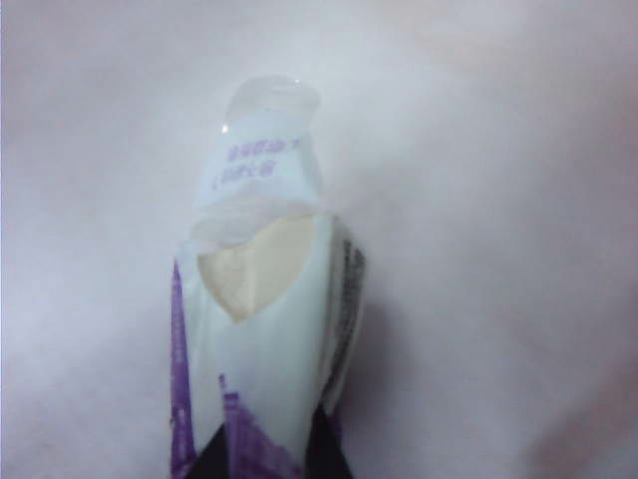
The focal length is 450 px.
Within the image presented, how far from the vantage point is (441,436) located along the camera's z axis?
0.373 feet

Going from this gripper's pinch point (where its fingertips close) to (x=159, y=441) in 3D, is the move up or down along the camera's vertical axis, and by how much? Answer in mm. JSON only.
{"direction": "down", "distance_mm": 18}

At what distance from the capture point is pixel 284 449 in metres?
0.09

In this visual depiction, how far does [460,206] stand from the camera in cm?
13.3

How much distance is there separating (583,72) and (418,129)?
5.3 centimetres

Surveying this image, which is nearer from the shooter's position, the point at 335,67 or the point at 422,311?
the point at 422,311

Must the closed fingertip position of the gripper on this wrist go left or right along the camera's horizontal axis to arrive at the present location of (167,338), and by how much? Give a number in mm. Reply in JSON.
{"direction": "left", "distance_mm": 37}

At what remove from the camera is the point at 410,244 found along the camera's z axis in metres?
0.13

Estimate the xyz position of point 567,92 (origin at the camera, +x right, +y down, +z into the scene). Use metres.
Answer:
(0.074, -0.045, 0.139)

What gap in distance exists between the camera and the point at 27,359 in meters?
0.14

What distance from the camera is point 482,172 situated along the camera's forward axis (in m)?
0.14

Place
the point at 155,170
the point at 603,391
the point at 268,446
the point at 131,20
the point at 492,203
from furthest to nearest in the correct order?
the point at 131,20 > the point at 155,170 > the point at 492,203 > the point at 603,391 > the point at 268,446

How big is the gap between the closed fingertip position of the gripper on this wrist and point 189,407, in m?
0.02

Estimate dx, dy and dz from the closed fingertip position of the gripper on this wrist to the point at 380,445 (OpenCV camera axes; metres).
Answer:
(0.023, 0.015, 0.019)

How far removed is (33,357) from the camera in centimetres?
13.9

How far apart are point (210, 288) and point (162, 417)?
46 mm

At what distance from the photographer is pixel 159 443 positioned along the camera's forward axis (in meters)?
0.12

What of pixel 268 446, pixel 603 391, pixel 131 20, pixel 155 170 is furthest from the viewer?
pixel 131 20

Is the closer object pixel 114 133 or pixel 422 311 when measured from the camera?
pixel 422 311

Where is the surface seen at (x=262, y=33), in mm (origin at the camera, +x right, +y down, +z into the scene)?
(-23, -76, 169)

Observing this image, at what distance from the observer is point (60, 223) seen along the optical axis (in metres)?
0.15

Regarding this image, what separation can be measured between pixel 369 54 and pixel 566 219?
0.274 ft

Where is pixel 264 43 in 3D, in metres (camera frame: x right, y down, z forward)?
(-0.022, -0.071, 0.167)

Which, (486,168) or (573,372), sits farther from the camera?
(486,168)

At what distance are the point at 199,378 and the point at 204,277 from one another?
2.5cm

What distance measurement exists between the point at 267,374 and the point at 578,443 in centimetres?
7.7

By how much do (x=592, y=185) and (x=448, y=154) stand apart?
41 millimetres
